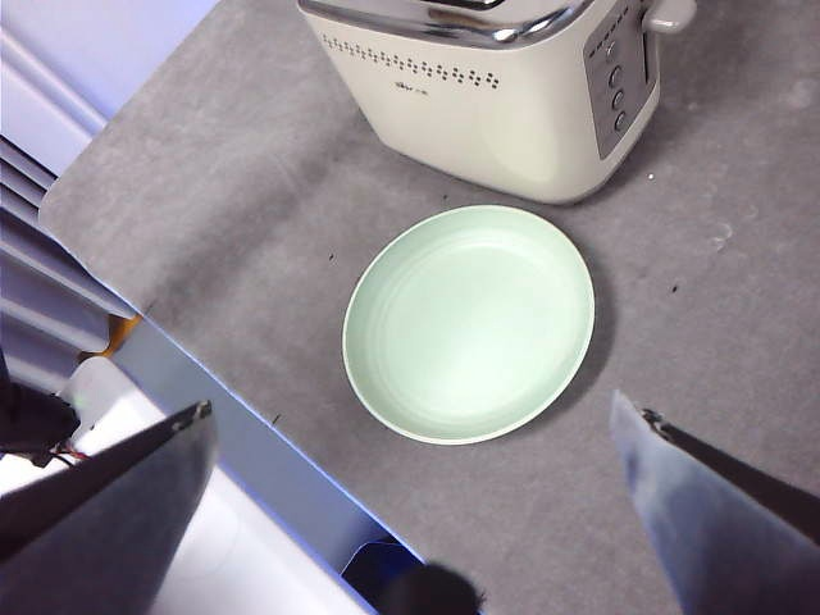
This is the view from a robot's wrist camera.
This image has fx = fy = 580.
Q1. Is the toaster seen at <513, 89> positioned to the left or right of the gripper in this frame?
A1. right

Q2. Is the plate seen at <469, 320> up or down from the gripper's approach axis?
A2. down

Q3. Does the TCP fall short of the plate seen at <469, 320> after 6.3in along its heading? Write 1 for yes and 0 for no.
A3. 1

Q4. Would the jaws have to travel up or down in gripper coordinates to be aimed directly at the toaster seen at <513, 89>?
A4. up

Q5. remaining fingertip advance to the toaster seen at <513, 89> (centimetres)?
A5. 27.0

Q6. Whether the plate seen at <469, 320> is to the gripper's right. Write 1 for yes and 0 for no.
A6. 1

